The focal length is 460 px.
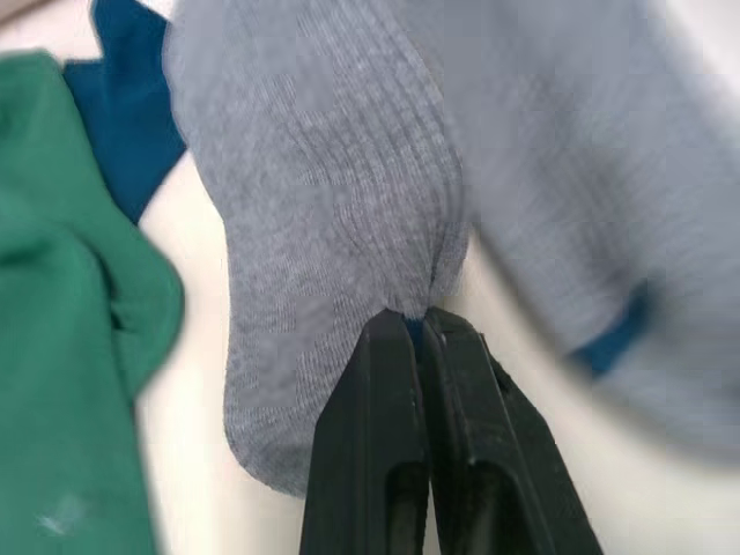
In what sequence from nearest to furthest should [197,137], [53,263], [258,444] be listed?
[258,444], [197,137], [53,263]

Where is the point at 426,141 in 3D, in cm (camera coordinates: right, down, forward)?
(1.2, -2.9, 9.8)

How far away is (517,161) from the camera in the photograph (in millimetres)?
129

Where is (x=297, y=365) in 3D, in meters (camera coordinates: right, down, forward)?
(-0.016, 0.020, 0.100)

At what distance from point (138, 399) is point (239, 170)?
10.4 cm

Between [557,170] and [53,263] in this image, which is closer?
[557,170]

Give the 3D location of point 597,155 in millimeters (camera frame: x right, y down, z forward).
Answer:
(63, -34, 126)

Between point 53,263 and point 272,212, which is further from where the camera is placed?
point 53,263

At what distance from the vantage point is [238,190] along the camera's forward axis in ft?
0.39

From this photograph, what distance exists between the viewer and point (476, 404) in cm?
6.4

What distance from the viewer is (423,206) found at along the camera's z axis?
0.323 feet

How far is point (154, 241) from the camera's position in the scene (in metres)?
0.19

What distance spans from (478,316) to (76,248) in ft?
0.55

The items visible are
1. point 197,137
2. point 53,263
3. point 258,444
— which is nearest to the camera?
point 258,444

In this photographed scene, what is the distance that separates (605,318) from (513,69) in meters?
0.08

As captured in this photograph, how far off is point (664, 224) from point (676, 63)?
5.8 centimetres

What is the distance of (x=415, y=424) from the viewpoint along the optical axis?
0.199 feet

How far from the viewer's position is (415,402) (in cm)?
6.4

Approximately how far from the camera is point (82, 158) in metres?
0.22

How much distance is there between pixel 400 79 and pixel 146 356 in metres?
0.14

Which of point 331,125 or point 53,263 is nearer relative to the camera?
point 331,125

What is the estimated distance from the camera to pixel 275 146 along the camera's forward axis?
0.11m

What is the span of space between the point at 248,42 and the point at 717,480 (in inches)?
6.12
